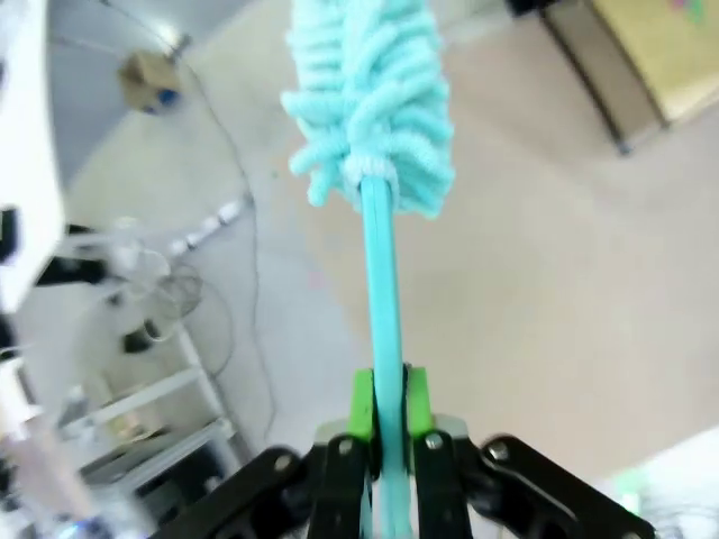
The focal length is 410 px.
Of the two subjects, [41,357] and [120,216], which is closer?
[120,216]

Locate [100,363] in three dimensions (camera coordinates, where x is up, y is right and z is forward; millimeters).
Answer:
(-560, -1689, 2206)

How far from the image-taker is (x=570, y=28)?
0.38 metres

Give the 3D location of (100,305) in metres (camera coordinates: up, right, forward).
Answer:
(-0.180, -1.588, 2.111)

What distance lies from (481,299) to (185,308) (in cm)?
168.5

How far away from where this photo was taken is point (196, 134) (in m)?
1.70

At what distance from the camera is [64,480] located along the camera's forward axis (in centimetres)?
102.5

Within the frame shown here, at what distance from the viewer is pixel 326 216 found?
0.52m

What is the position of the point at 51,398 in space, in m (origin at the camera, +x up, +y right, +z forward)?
(-1.018, -2.607, 2.586)

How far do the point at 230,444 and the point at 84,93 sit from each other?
2.19 m

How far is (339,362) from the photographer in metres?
1.57

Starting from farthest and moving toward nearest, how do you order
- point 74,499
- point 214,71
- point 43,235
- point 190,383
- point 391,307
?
point 190,383, point 214,71, point 74,499, point 43,235, point 391,307

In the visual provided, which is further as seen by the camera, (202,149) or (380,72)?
(202,149)

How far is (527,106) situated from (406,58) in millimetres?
352

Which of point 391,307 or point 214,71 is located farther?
point 214,71

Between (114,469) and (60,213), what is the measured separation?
3.567 ft

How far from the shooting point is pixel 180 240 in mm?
1777

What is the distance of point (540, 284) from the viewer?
440 millimetres

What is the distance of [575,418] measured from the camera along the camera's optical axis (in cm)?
44.3

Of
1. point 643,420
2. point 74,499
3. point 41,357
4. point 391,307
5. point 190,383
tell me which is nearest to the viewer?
point 391,307

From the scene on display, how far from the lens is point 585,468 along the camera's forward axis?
445mm

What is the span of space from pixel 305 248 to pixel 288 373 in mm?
530

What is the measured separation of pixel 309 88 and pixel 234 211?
158.4cm
